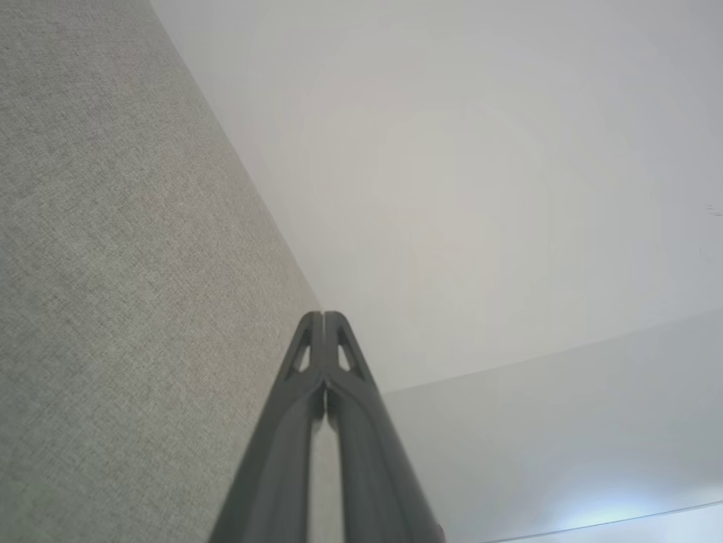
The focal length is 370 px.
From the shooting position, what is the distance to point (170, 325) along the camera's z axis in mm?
203

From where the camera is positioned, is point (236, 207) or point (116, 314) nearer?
point (116, 314)

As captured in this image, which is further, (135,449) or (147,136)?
(147,136)

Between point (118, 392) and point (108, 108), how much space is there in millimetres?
169

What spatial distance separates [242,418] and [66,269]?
0.138 metres

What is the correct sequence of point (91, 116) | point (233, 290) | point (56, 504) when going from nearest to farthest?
1. point (56, 504)
2. point (91, 116)
3. point (233, 290)

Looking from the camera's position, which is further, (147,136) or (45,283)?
(147,136)

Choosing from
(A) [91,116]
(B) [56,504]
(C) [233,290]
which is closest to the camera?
(B) [56,504]

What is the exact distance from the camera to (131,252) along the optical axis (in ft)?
0.630

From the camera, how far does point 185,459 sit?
188 mm

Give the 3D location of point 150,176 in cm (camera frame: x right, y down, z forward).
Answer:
(-13.6, -6.1, 22.5)

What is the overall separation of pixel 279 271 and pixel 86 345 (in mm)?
209

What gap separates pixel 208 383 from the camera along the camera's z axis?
0.711 ft

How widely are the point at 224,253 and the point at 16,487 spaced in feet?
0.595

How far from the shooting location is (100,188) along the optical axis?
0.608ft

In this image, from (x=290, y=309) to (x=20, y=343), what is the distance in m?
0.229

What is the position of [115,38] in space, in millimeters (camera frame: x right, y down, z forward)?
(-175, -167, 240)

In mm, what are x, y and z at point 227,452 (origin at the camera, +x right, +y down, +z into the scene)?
(-79, 108, 216)

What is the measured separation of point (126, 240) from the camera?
19.1 cm

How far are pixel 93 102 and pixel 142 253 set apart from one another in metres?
0.096

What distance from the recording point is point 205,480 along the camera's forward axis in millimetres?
197

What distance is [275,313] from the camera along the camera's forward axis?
1.052 feet

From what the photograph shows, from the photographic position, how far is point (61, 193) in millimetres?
163
